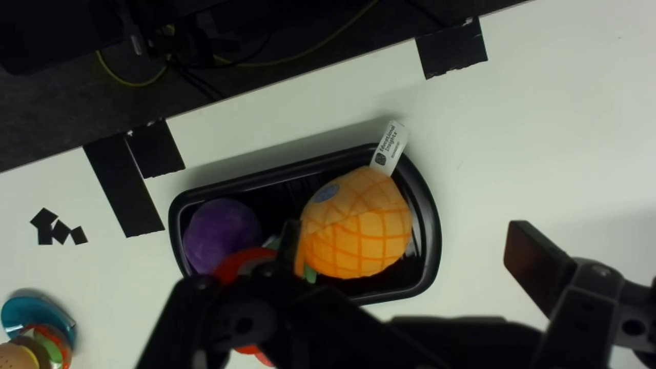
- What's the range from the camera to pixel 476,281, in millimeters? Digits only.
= 372
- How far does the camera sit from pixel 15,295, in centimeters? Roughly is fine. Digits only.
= 47
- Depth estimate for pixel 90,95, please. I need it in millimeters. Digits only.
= 1185
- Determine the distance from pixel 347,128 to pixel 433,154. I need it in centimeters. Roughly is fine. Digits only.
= 8
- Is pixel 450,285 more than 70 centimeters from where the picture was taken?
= No
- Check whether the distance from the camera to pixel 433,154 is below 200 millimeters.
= No
